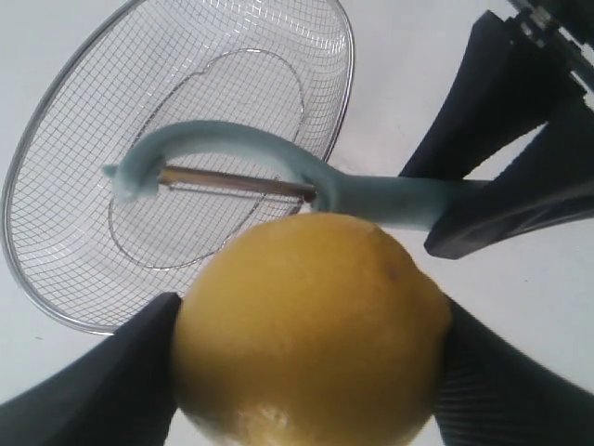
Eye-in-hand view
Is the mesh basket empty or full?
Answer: It looks empty.
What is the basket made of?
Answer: It seems to be made of metal wire mesh.
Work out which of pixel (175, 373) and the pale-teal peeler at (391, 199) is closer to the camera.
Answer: pixel (175, 373)
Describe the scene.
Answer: A pale-teal peeler is held by black gripper fingers above a rounded golden-orange object. A mesh basket lies behind them on a plain, light surface. Dark gripper parts also show along the bottom of the view.
